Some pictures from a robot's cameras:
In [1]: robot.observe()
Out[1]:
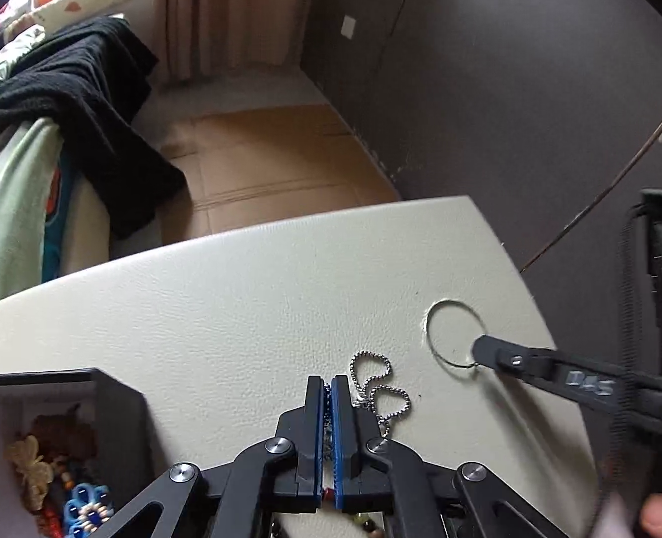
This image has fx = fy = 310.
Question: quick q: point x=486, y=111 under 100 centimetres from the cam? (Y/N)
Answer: Y

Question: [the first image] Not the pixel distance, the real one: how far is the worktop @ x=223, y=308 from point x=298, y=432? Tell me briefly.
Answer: Straight-line distance, the worktop @ x=223, y=308 to point x=298, y=432: 11.2 centimetres.

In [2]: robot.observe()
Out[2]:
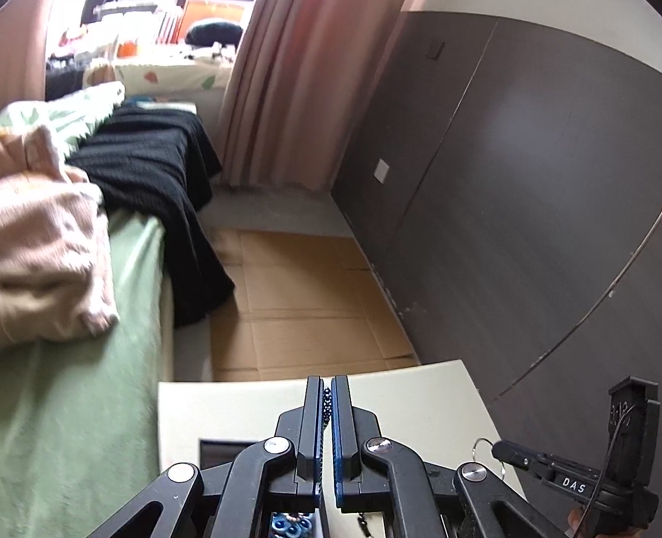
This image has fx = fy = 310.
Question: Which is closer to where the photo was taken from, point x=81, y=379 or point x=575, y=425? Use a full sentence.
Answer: For point x=81, y=379 versus point x=575, y=425, closer to the camera is point x=81, y=379.

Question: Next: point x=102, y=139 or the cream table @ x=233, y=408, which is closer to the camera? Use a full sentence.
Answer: Of point x=102, y=139 and the cream table @ x=233, y=408, the lower depth value goes to the cream table @ x=233, y=408.

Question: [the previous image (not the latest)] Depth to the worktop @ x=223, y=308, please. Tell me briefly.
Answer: The worktop @ x=223, y=308 appears at a camera distance of 17.2 centimetres.

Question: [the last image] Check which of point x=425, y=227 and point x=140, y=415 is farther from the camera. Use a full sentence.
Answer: Of the pair point x=425, y=227 and point x=140, y=415, the one farther out is point x=425, y=227.

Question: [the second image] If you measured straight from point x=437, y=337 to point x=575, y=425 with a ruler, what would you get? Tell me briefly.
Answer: The Euclidean distance from point x=437, y=337 to point x=575, y=425 measures 54.3 centimetres.

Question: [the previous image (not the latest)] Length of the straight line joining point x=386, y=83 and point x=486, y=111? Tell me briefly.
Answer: From point x=386, y=83 to point x=486, y=111 it is 38.9 centimetres.

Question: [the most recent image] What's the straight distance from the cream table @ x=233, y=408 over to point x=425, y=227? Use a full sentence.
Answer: Going straight from the cream table @ x=233, y=408 to point x=425, y=227 covers 92.1 centimetres.

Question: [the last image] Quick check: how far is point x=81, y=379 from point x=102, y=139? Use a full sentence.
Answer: The actual distance between point x=81, y=379 and point x=102, y=139 is close to 75.4 centimetres.

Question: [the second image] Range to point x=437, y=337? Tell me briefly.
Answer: The image puts point x=437, y=337 at a depth of 95.4 centimetres.

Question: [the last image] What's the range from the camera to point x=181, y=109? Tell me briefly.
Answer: In camera coordinates, point x=181, y=109 has a depth of 93.2 centimetres.

